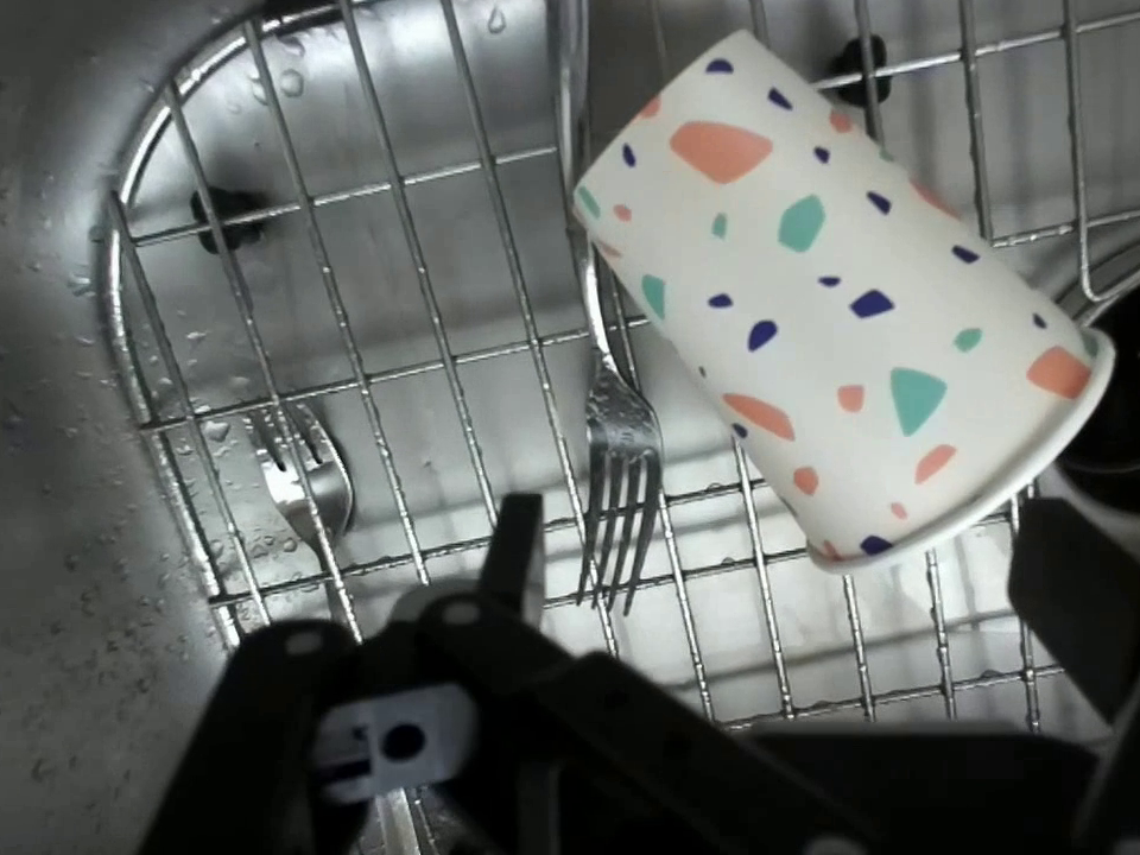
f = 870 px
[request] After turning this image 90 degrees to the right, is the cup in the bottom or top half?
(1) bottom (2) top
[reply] (1) bottom
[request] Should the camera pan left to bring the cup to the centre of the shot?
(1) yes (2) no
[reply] (2) no
